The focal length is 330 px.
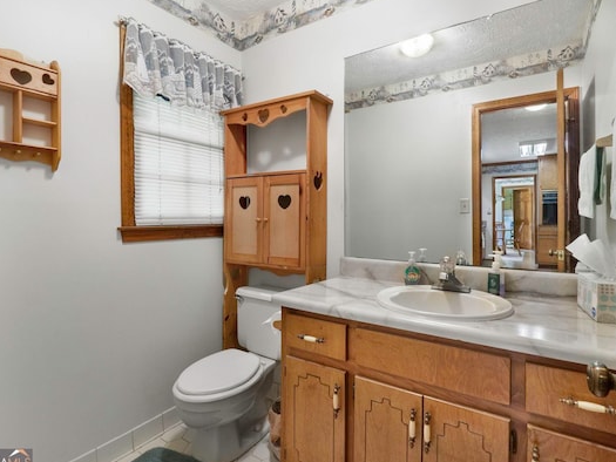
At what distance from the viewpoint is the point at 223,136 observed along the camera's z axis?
85.7 inches

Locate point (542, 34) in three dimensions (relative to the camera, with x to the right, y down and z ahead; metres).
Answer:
(0.98, -0.82, 1.27)

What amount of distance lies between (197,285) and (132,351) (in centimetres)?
47

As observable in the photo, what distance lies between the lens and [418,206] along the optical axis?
163cm

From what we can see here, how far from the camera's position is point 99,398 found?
1677mm

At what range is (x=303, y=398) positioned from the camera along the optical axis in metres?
1.34

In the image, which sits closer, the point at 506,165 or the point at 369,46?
the point at 506,165

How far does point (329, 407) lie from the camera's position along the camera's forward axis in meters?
1.26

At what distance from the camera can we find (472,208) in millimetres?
1469

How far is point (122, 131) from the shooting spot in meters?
1.71

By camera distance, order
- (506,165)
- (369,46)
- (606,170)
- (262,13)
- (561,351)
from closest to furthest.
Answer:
1. (561,351)
2. (606,170)
3. (506,165)
4. (369,46)
5. (262,13)

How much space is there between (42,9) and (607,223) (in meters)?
2.40

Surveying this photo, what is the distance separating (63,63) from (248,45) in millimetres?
1117

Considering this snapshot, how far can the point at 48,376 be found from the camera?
59.9 inches

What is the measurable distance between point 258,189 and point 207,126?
0.55 metres

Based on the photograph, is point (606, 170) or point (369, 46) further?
point (369, 46)

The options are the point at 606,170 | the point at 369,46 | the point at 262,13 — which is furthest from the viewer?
the point at 262,13

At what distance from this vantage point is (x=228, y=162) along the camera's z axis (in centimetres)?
217

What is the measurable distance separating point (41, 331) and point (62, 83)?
1.07m

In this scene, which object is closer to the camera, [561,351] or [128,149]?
[561,351]

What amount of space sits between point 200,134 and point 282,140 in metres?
0.50

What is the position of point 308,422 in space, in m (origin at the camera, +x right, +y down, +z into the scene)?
(0.01, 0.76, 1.32)

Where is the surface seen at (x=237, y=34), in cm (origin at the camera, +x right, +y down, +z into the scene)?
(-47, -134, 224)
